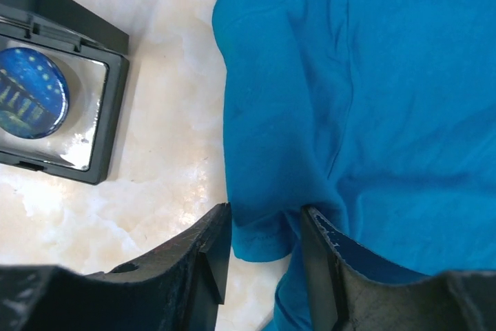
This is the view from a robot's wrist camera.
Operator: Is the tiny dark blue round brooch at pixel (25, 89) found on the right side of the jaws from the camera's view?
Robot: No.
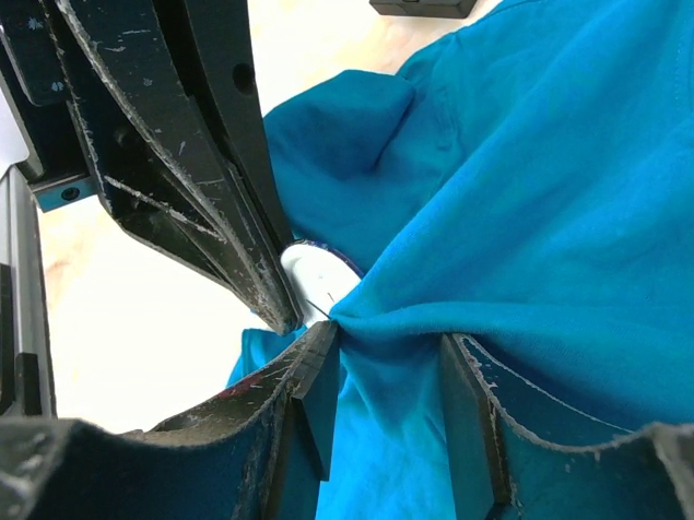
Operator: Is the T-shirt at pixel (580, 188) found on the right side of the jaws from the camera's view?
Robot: Yes.
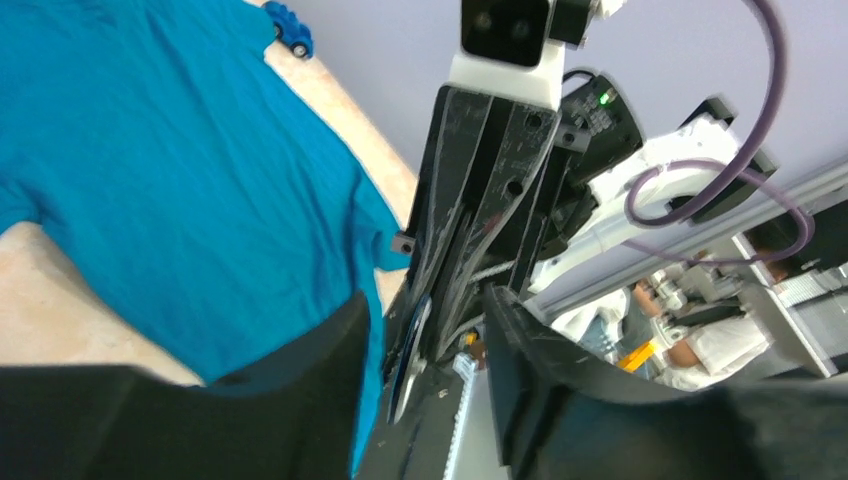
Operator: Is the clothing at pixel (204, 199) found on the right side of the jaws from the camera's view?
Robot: No.
